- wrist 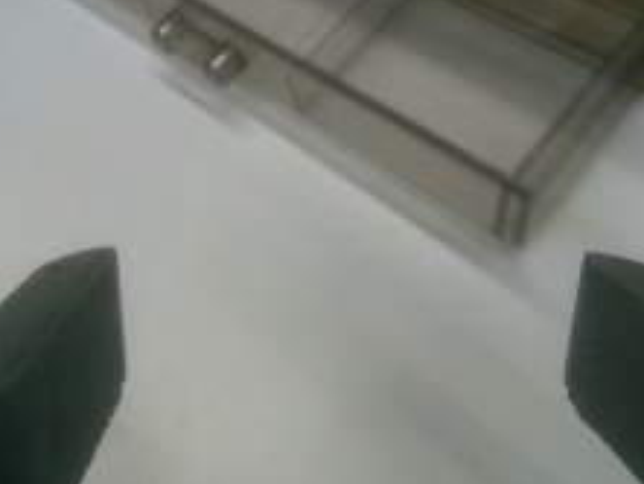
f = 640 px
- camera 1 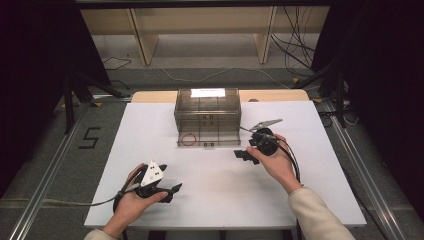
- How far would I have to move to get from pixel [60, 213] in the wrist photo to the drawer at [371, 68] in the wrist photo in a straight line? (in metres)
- Roughly 0.111 metres.
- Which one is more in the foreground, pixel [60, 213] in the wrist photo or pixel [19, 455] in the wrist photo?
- Pixel [19, 455] in the wrist photo.
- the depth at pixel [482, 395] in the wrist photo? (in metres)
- Roughly 0.158 metres.
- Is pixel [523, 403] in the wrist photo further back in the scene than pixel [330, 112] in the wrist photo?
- No.
